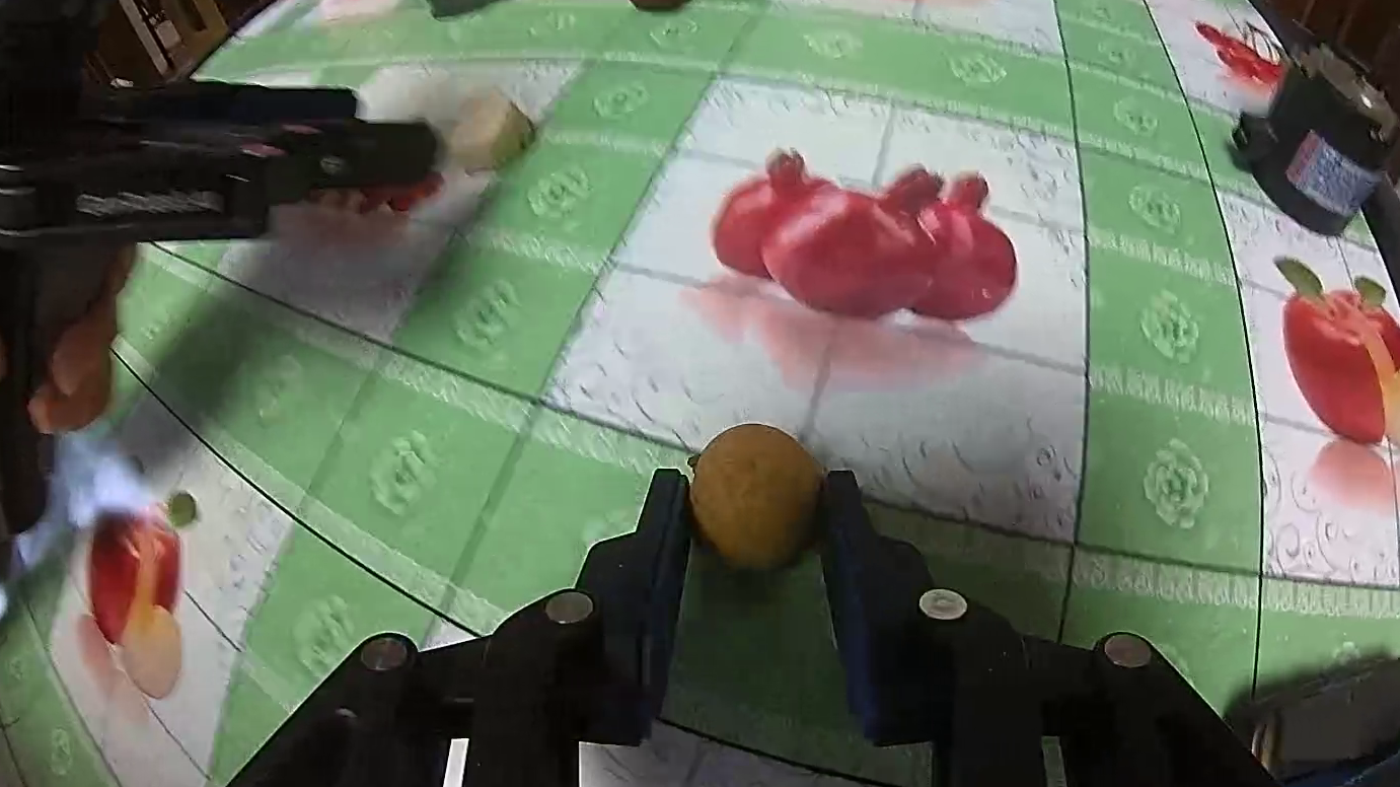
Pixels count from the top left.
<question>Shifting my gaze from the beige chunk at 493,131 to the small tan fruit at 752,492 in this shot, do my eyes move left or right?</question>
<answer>Right</answer>
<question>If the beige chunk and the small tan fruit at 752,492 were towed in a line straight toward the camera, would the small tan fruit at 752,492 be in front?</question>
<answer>Yes</answer>
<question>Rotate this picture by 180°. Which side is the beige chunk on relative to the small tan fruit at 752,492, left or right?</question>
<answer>Right</answer>
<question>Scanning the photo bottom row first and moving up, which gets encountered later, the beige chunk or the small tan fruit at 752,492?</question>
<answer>The beige chunk</answer>
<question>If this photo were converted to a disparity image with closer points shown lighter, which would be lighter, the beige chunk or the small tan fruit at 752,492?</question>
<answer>The small tan fruit</answer>
